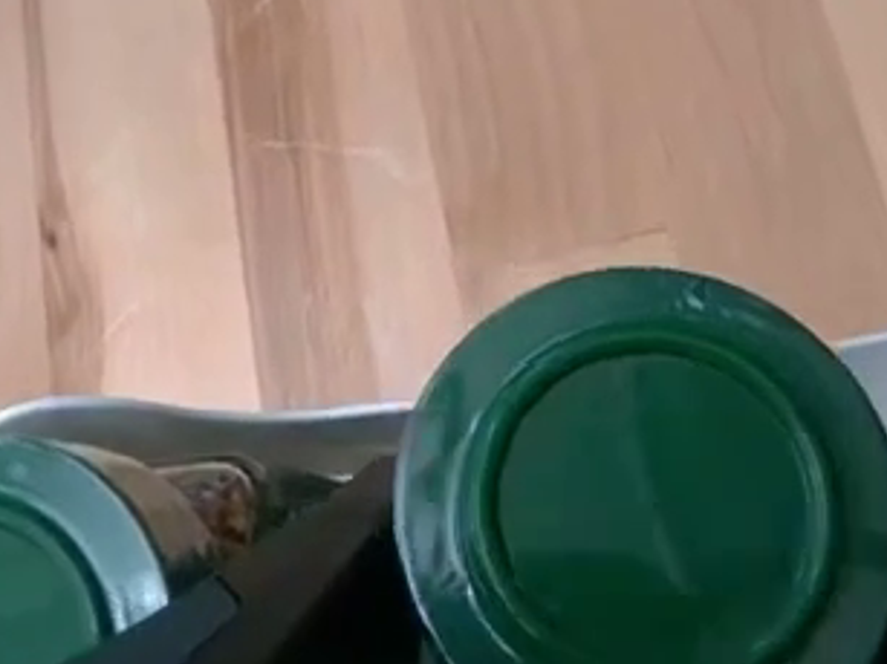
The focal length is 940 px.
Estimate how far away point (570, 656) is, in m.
0.07
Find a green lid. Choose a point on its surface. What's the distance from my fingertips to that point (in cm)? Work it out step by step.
Where the fingertips would meet: at (609, 502), depth ~ 11.0 cm
Green lid: at (651, 492), depth ~ 7.8 cm
Forward = object depth - fingertip depth = 7.8 - 11.0 = -3.2 cm
Right of the fingertips ~ 0.1 cm
Down from the fingertips ~ -0.6 cm
Straight-line distance = sqrt(forward**2 + right**2 + down**2) = sqrt((-3.2)**2 + 0.1**2 + (-0.6)**2) = 3.3 cm
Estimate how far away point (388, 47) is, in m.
0.22
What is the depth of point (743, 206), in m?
0.20
